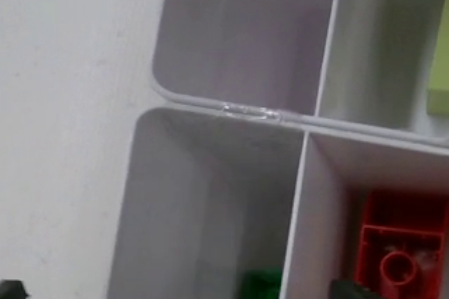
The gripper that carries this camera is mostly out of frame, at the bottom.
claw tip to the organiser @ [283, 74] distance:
15 centimeters.
